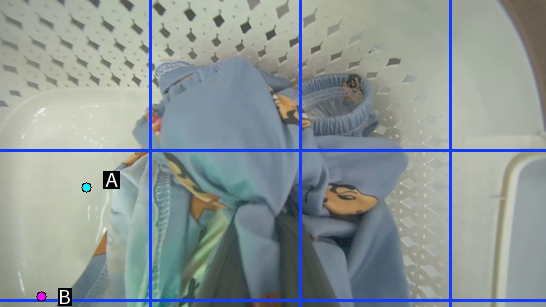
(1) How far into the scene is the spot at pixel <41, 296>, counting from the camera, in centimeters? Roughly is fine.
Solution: 14 cm
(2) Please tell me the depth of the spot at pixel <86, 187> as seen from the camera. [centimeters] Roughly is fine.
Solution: 16 cm
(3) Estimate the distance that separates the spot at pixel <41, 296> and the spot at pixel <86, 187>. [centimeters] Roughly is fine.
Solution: 8 cm
